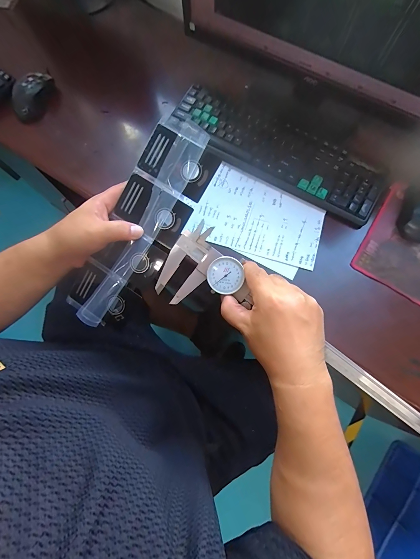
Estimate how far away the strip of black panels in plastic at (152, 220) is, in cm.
31.9
